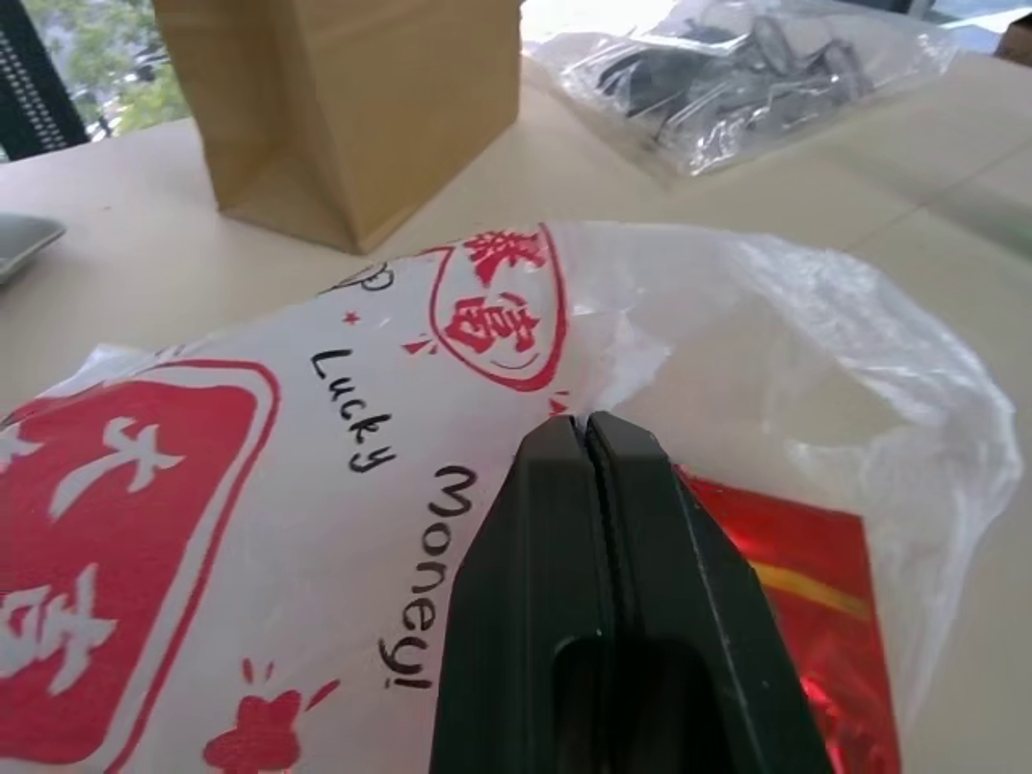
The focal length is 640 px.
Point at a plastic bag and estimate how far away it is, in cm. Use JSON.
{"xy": [707, 84], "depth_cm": 41.3}
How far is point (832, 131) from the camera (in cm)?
43.1
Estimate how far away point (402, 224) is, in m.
0.35
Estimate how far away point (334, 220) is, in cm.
32.4
